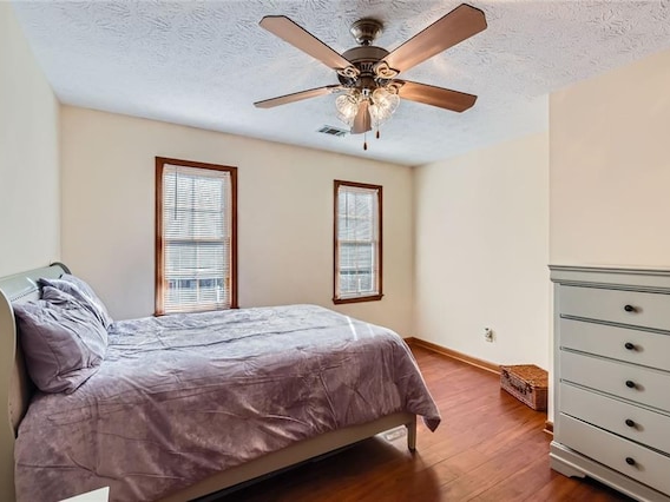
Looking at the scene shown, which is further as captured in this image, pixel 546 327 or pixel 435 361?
pixel 435 361

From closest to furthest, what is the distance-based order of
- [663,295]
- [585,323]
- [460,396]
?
[663,295] → [585,323] → [460,396]

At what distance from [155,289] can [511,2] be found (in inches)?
131

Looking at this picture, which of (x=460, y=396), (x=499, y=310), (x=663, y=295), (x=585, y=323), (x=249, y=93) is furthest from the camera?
(x=499, y=310)

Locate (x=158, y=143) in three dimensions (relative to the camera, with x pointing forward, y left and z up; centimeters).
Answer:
(328, 164, 100)

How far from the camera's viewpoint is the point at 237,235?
3662 mm

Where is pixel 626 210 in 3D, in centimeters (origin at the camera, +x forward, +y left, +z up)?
(220, -182, 25)

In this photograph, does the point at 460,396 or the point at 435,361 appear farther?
the point at 435,361

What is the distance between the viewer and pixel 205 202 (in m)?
3.54

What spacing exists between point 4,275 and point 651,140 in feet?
11.5

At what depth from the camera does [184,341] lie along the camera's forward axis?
2.16m

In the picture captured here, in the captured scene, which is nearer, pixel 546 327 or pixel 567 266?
pixel 567 266

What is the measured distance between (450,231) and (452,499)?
3109mm

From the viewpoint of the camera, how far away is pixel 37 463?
4.27ft

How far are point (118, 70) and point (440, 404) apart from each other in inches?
139

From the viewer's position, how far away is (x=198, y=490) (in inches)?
65.2

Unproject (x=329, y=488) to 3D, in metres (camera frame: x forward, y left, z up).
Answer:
(2.01, 0.03, -1.36)

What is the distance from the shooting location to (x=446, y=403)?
312cm

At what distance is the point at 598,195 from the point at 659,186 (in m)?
0.30

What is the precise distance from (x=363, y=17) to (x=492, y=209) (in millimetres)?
2794

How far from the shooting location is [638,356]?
1.81 m

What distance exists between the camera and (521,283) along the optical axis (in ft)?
11.8

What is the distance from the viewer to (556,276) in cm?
213
